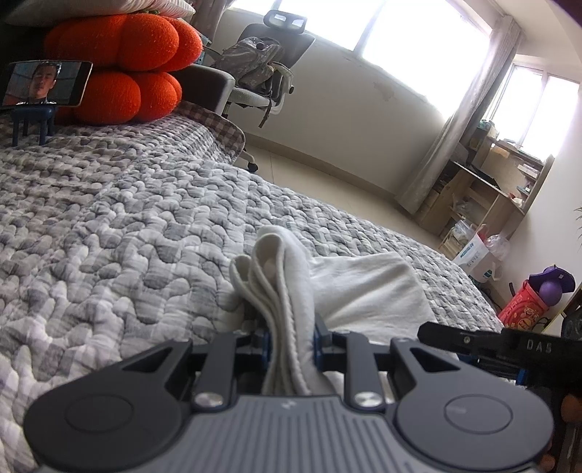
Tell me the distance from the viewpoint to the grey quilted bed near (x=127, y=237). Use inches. ~6.7in.
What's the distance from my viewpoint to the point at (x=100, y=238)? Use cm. ~15.8cm.
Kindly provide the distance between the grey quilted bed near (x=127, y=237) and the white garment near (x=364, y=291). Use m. ~0.175m.
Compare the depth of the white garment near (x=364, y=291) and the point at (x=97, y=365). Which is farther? The white garment near (x=364, y=291).
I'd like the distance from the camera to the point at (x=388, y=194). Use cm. ~240.8cm.
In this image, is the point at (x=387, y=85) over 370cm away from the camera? No.
